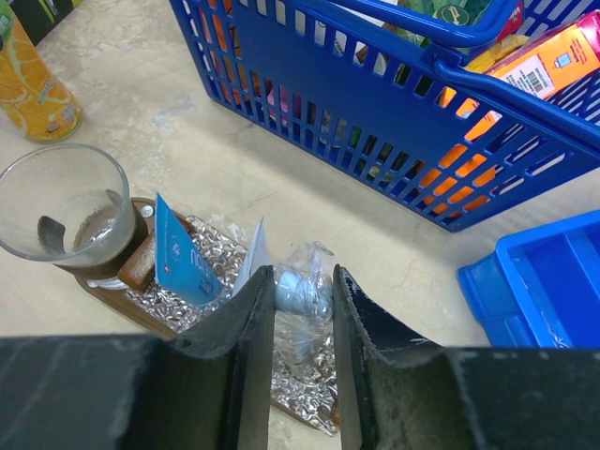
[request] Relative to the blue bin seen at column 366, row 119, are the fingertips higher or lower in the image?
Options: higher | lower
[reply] lower
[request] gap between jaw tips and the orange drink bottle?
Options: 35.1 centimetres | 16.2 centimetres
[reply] 35.1 centimetres
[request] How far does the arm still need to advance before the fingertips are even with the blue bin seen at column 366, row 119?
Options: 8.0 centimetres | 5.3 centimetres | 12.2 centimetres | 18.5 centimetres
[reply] 18.5 centimetres
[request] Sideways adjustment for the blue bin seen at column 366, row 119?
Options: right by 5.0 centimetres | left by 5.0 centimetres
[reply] right by 5.0 centimetres
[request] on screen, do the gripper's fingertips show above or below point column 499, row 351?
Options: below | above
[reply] above
